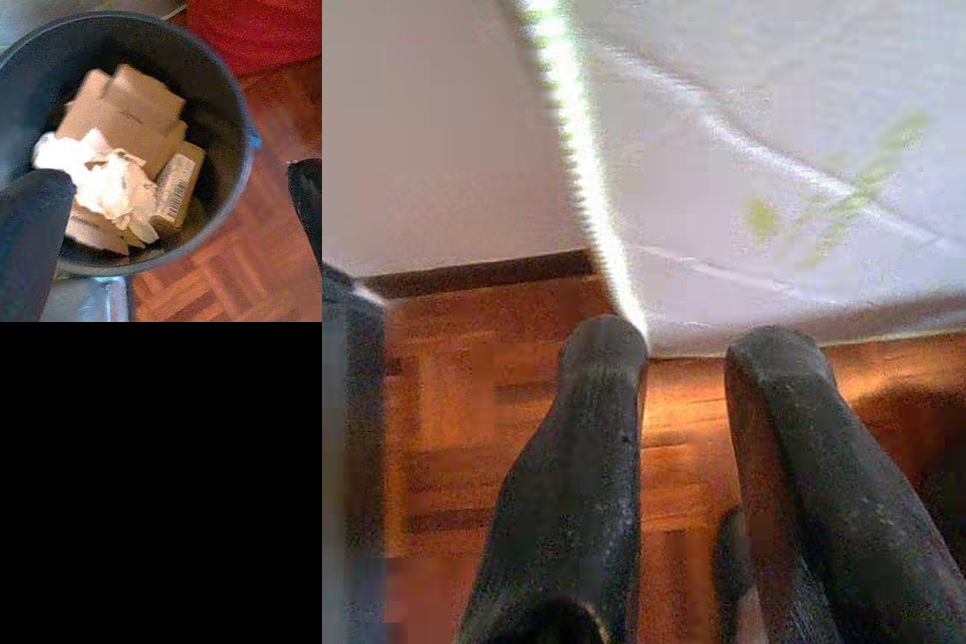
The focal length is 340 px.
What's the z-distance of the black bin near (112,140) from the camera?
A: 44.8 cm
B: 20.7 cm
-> A
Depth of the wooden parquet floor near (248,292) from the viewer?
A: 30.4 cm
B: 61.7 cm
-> B
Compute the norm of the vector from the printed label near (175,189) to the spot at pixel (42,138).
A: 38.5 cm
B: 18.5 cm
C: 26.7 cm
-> B
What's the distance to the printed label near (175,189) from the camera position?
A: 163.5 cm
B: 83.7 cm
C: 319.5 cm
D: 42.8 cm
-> D
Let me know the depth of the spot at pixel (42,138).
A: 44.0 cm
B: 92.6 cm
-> A
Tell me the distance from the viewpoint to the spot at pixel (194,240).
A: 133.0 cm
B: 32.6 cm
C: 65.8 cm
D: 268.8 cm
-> B
